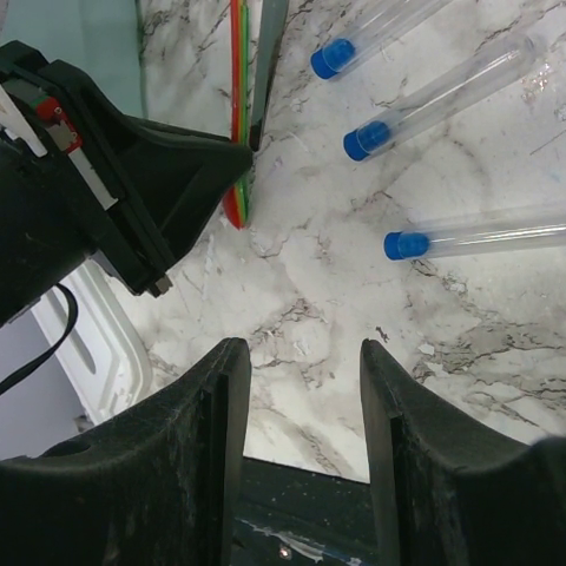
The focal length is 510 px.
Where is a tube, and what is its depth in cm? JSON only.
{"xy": [475, 79], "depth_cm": 18.3}
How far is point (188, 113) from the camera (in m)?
0.319
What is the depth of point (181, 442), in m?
0.080
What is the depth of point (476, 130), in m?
0.193
